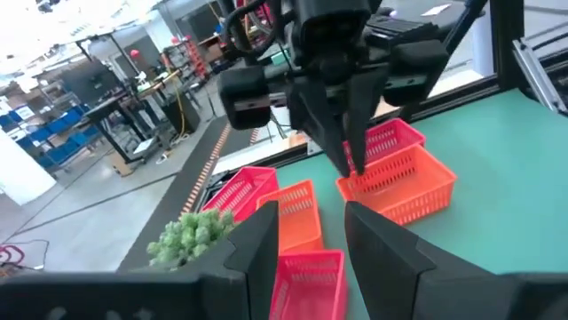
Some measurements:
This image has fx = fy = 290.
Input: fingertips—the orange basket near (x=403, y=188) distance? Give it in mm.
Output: approx. 425 mm
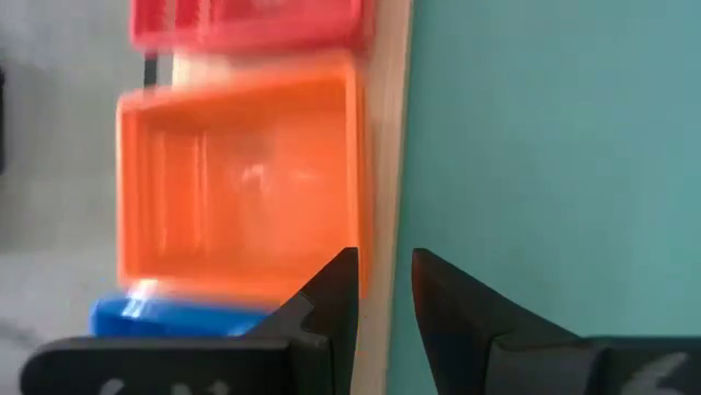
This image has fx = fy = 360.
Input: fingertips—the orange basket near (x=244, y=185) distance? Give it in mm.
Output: approx. 190 mm
